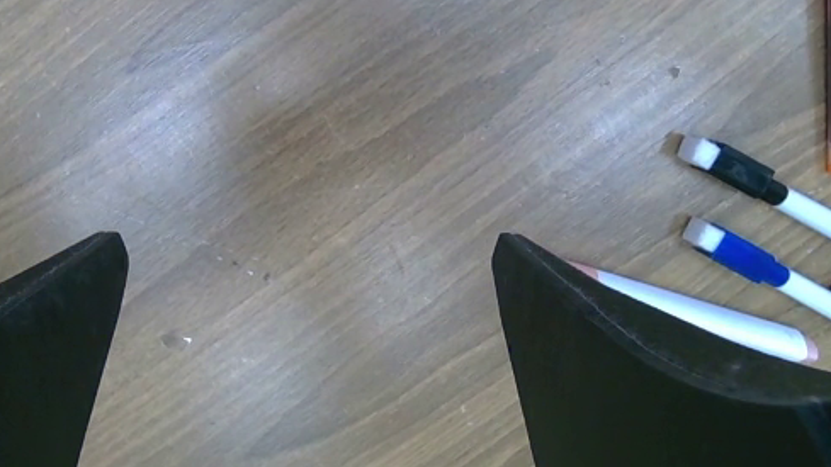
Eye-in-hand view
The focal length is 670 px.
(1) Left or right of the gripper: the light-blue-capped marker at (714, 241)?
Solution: Should be right.
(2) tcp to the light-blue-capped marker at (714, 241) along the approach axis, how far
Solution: Something like 5.1 centimeters.
